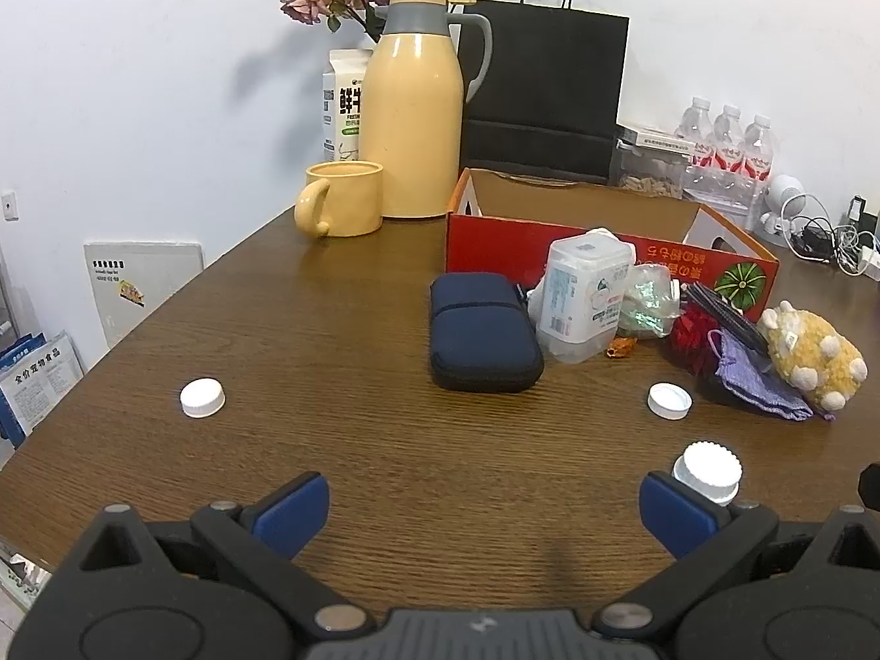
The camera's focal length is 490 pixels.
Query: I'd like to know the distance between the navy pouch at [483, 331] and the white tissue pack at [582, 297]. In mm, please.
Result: 71 millimetres
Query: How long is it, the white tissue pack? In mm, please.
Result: 108 millimetres
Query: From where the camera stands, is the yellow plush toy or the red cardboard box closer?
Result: the yellow plush toy
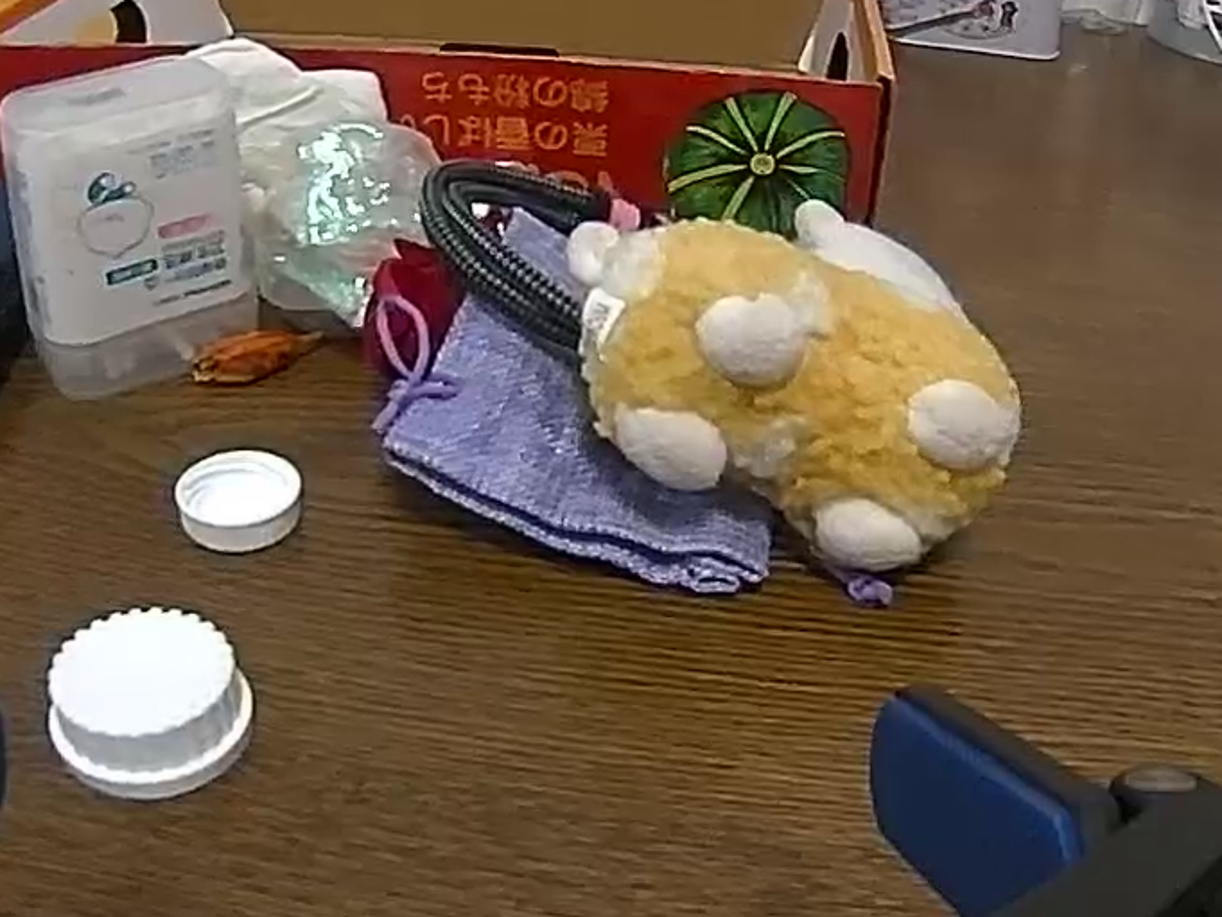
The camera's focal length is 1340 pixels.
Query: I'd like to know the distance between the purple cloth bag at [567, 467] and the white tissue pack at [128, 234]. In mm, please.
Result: 137 millimetres
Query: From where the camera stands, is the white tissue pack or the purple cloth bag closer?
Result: the purple cloth bag
